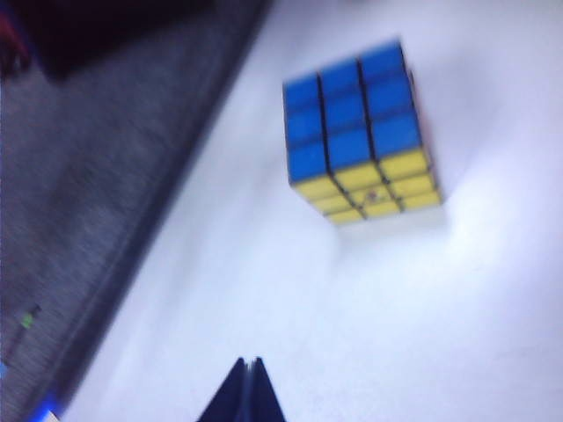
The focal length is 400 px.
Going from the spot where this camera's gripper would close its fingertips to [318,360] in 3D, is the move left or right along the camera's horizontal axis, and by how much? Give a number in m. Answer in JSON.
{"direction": "right", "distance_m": 0.025}

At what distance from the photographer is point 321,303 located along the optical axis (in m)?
0.21

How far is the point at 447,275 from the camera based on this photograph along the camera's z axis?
0.18 meters

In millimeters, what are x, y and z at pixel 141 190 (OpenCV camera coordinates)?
(-99, -13, 274)

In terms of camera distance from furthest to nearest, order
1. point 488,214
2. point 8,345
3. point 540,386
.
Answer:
point 8,345 > point 488,214 > point 540,386

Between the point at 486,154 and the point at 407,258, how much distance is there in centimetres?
6.4

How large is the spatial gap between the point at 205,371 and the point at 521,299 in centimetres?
16.3

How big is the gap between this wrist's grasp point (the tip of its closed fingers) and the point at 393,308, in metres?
0.11

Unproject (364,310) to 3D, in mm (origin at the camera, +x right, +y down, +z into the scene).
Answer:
(38, 49, 195)

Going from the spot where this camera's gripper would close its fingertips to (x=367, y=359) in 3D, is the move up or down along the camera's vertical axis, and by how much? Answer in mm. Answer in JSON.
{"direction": "down", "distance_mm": 32}

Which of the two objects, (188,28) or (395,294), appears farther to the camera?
(188,28)

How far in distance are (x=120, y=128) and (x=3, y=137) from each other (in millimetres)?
171

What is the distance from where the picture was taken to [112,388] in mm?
251

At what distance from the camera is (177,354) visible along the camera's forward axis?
23.7 centimetres

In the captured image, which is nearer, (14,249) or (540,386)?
(540,386)

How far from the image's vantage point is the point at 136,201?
27.2 cm

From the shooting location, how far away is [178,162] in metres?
0.28

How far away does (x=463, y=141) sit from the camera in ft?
0.67

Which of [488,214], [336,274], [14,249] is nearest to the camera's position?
[488,214]

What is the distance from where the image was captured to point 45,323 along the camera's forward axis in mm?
262

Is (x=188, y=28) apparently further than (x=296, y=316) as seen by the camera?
Yes

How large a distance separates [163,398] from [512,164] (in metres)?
0.22

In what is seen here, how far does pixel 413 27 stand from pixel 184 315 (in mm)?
223

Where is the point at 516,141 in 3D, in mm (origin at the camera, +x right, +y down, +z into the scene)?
(110, -33, 191)

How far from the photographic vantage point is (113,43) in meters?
0.19

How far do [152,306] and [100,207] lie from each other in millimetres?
83

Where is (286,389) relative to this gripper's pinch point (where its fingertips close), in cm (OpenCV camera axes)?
(0.9, 5.2, 10.3)
